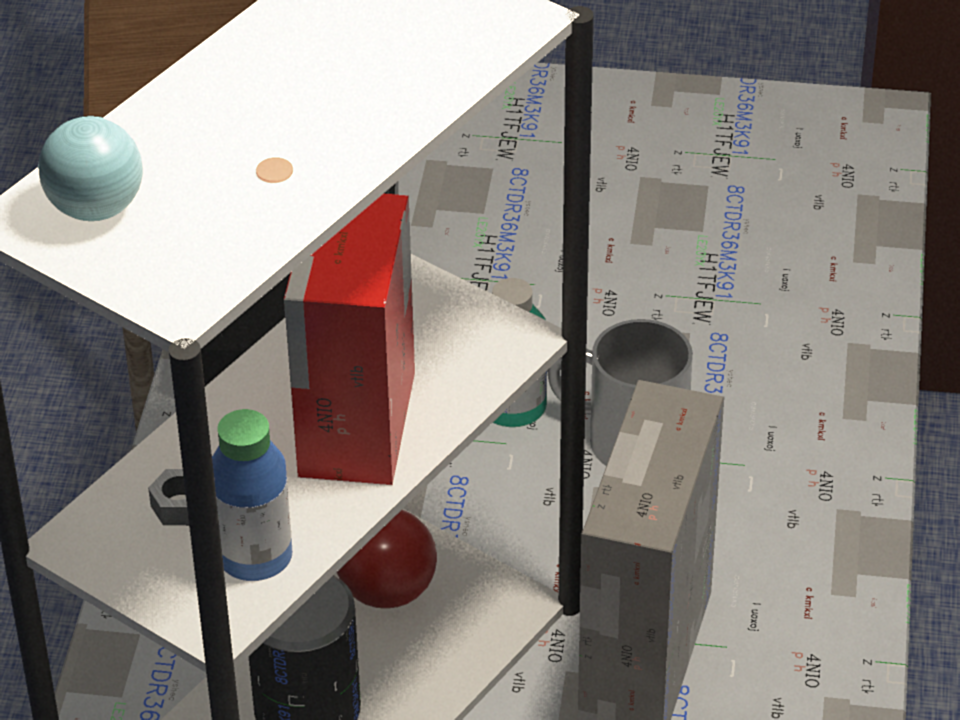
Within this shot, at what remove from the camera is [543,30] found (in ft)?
5.601

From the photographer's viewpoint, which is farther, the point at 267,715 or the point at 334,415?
the point at 267,715

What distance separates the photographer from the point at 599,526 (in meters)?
1.868

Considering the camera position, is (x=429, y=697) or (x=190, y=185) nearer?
(x=190, y=185)

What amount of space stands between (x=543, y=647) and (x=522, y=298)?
0.267 m

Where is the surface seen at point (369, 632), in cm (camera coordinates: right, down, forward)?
(-7.8, 19.3, 205.6)

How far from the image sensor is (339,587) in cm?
194.0

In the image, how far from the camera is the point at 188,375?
1.515 metres

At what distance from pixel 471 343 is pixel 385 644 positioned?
27.0 centimetres

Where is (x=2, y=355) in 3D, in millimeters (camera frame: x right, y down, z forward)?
(-556, -5, 3373)

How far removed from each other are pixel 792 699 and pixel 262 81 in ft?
2.062

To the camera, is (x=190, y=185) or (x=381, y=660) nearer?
(x=190, y=185)

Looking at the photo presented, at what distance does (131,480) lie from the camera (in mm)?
1805

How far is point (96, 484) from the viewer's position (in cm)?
180.3

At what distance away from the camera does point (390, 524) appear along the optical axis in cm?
204.0

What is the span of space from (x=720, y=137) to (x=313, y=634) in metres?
0.738

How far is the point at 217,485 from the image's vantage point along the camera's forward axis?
1.697 m
